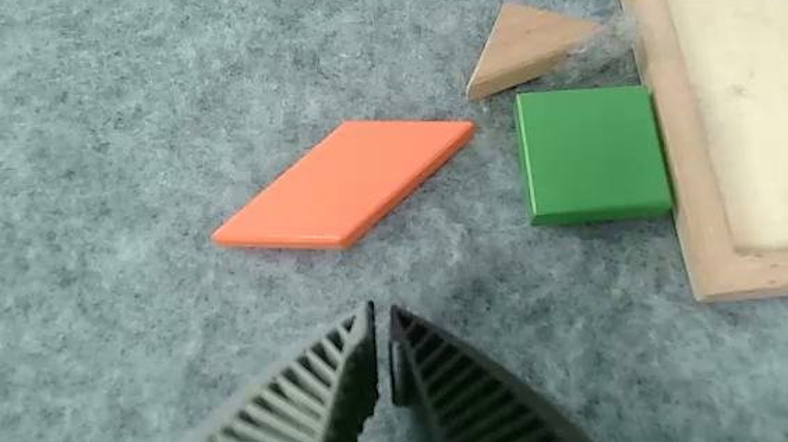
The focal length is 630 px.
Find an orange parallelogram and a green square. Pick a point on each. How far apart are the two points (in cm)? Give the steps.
Orange parallelogram: at (345, 184), depth: about 15.7 cm
Green square: at (593, 152), depth: about 15.4 cm
Gap across the image: about 6.1 cm
Depth gap = 15.7 - 15.4 = 0.3 cm
Distance = sqrt(gap across the image^2 + depth gap^2) = sqrt(6.1^2 + 0.3^2) = 6.1 cm
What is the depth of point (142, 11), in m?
0.187
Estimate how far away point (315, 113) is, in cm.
16.9
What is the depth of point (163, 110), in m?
0.172
